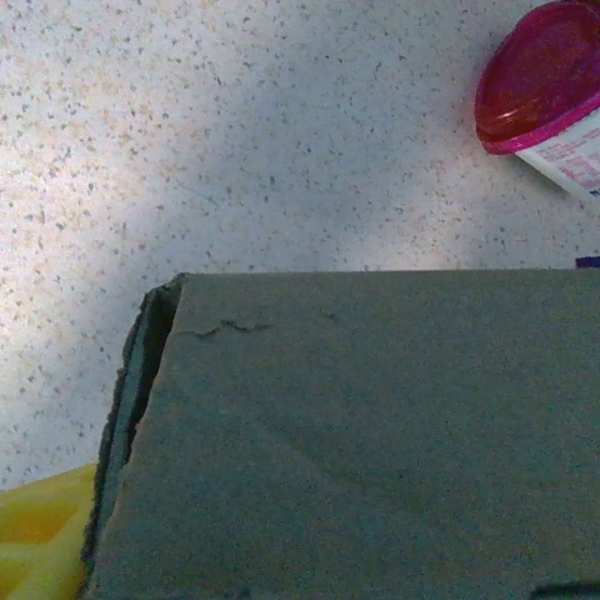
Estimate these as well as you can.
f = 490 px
**Question:** Still short of the cup located at column 573, row 94 after the jaws advance 10 cm straight ahead?
**Answer:** Yes.

**Question:** Which horizontal and vertical shift centers the end effector on the cup located at column 573, row 94?
**Answer:** 15.3 cm right and 5.3 cm up.

